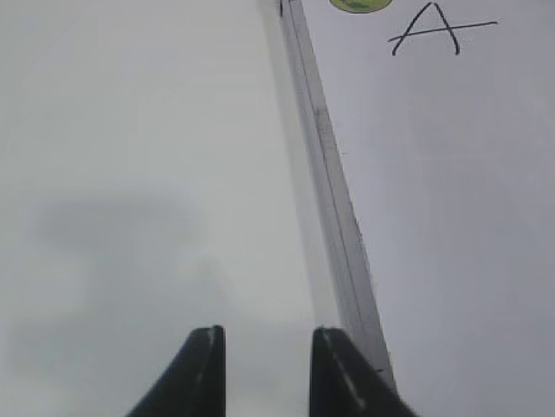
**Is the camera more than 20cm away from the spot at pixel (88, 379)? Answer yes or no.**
yes

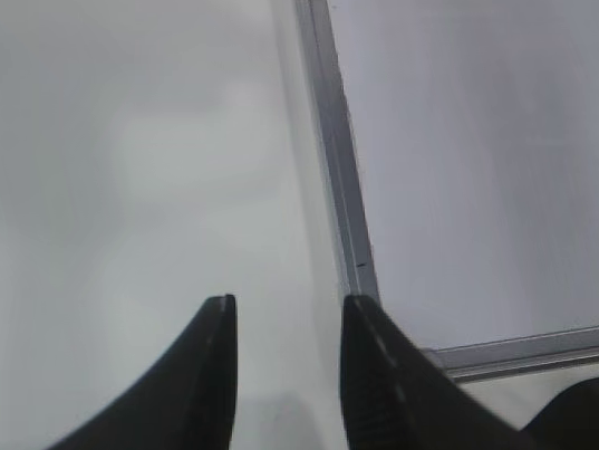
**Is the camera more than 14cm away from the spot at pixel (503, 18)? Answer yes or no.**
yes

